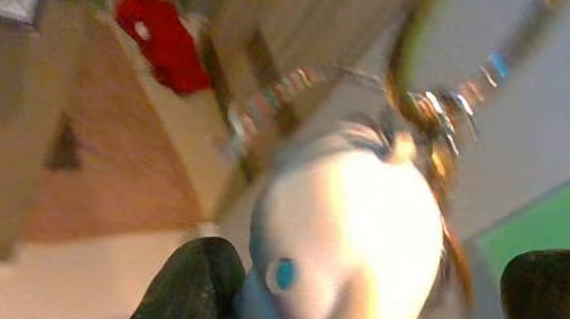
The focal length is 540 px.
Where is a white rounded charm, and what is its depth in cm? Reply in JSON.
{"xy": [345, 270], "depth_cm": 7.8}
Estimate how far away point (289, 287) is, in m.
0.082
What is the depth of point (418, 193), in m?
0.085
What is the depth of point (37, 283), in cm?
80.0
